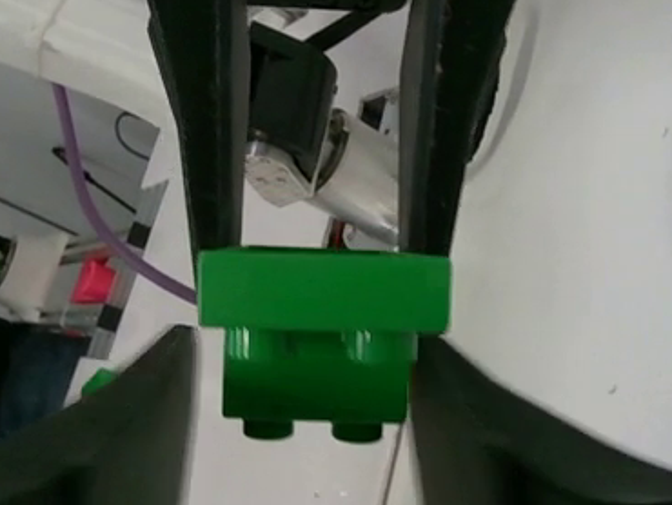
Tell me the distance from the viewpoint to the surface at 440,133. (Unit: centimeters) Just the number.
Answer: 12.0
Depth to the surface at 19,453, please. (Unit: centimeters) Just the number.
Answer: 8.2
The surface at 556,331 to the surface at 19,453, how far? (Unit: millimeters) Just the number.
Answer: 333
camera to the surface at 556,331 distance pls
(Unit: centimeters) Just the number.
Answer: 37.8
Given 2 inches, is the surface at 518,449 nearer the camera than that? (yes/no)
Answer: no
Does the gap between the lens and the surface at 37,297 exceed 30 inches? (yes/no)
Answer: yes
